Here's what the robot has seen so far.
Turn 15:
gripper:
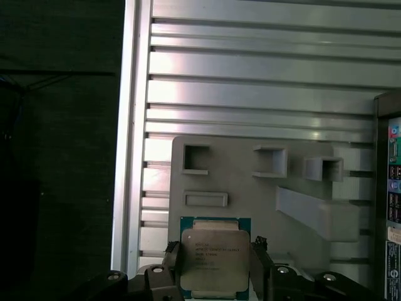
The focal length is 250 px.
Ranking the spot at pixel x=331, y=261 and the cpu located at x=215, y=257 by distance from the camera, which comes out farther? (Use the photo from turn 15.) The spot at pixel x=331, y=261.
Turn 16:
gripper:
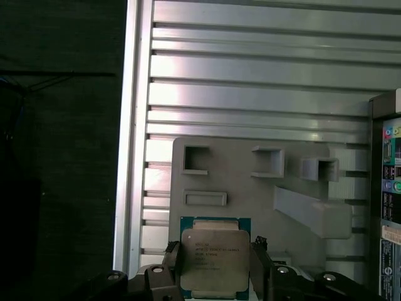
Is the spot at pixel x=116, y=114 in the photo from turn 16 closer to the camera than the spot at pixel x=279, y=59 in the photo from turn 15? Nope.
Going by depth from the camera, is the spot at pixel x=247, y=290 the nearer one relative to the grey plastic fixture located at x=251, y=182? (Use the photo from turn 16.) Yep.
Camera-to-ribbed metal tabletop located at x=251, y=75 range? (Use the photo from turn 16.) Approx. 35.1 cm.
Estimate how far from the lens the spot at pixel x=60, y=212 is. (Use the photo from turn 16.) Approx. 117.0 cm.
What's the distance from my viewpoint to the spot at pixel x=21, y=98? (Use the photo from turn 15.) Approx. 106.5 cm.
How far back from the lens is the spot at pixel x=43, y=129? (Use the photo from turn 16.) Approx. 118.5 cm.
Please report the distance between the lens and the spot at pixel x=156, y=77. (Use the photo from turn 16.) Approx. 35.1 cm.
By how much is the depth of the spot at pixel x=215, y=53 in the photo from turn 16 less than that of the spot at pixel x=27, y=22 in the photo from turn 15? 83.4 cm.
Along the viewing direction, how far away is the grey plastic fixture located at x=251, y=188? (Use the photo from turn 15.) Approx. 33.1 cm.
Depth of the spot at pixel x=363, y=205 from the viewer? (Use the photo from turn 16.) Approx. 34.9 cm.
